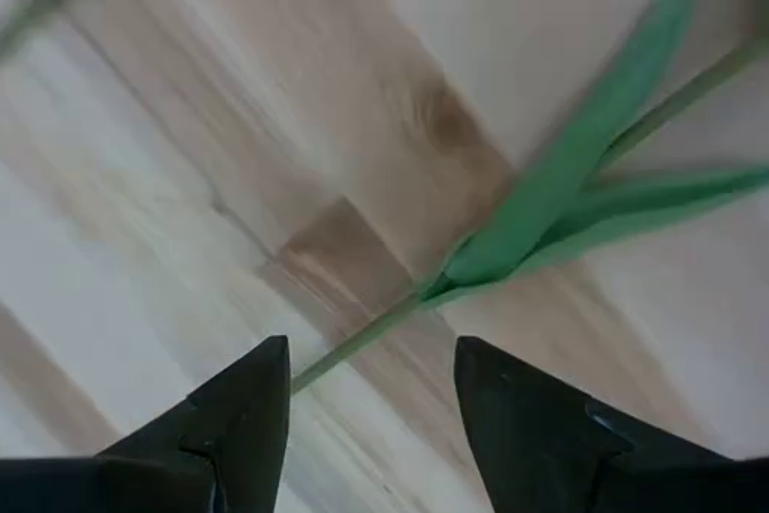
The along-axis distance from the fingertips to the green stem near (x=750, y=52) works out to 0.035 m.
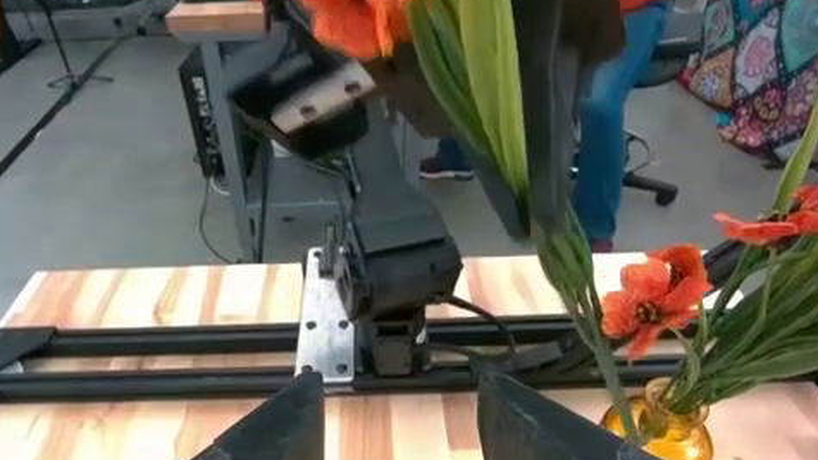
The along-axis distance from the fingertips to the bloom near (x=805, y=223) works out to 0.079 m.
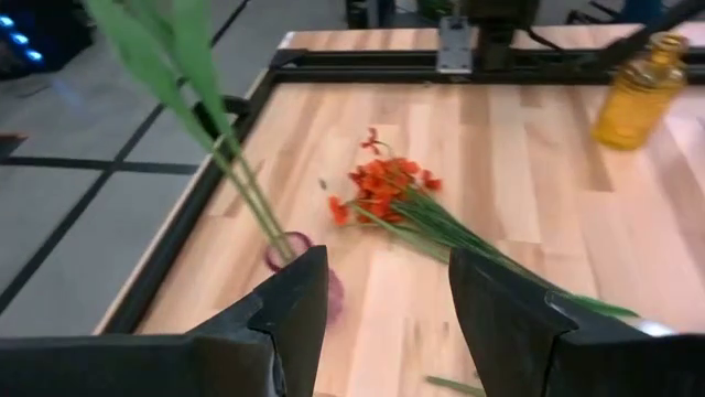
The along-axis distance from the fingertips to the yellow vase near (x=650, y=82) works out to 0.311 m.
